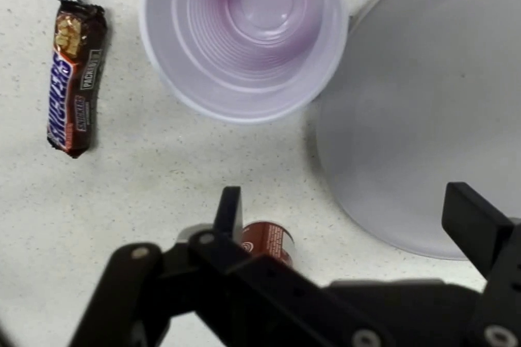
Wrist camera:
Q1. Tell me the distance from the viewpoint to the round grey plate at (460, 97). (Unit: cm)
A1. 29 cm.

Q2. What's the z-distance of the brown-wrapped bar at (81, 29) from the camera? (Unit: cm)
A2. 27 cm.

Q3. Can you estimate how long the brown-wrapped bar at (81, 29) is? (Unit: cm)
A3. 12 cm.

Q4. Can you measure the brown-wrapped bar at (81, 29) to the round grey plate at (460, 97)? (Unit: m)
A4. 0.28 m.

